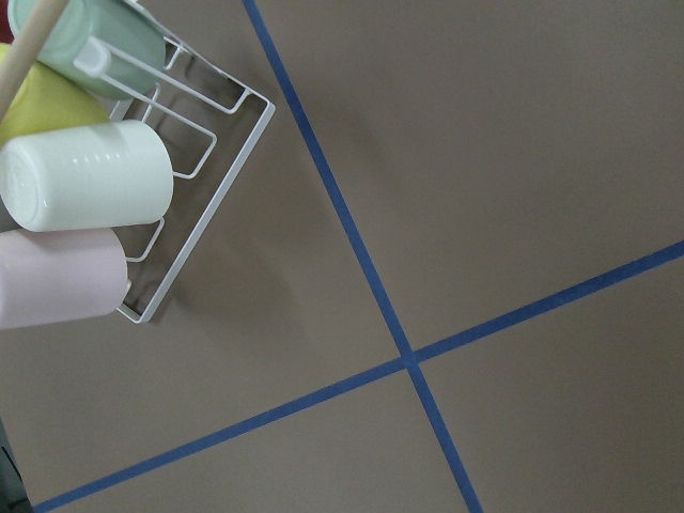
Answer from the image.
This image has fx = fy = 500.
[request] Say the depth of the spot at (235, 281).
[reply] The depth is 43.0 cm.
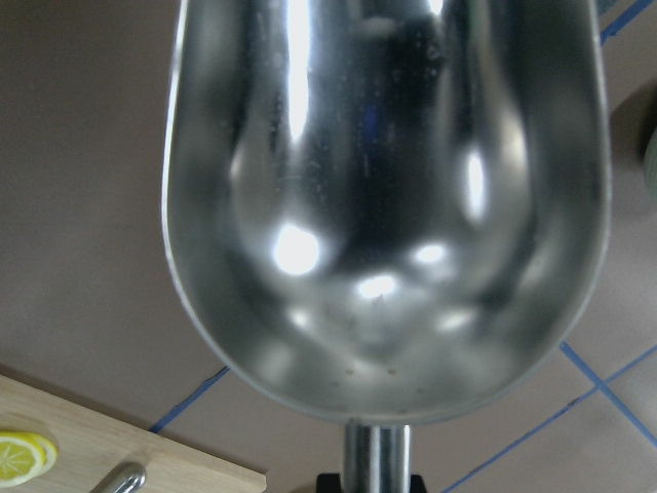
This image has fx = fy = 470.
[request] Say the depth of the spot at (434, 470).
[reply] The depth is 61.5 cm.
